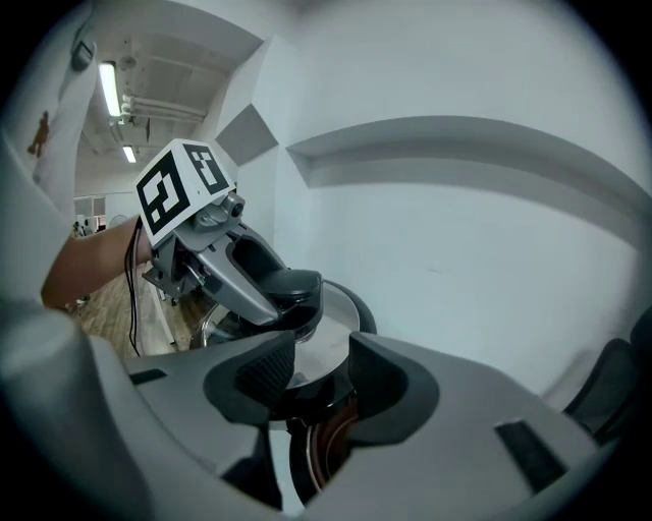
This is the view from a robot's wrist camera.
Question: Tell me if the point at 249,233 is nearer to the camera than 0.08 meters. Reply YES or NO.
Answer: NO

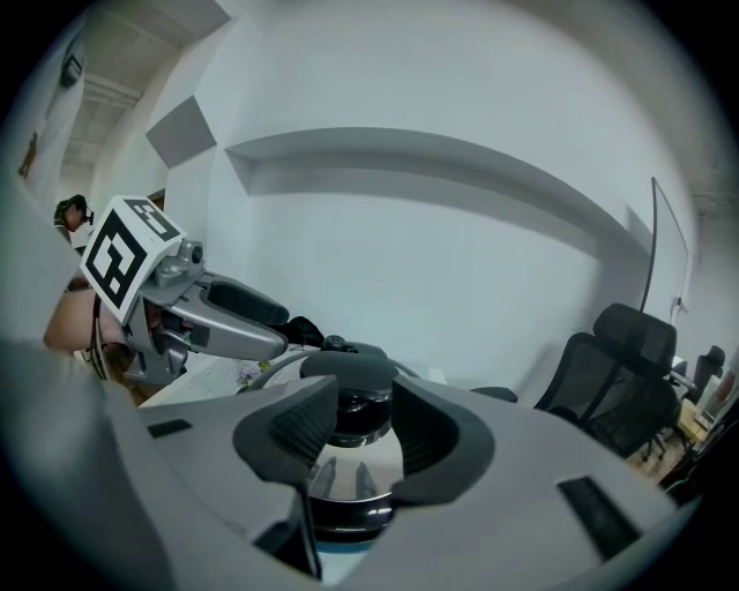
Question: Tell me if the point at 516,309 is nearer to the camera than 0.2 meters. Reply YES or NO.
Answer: NO

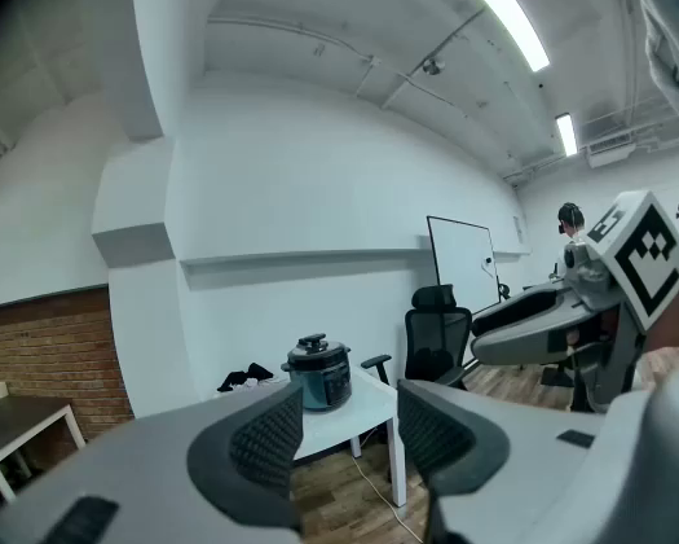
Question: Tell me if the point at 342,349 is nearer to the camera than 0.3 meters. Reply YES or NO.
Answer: NO

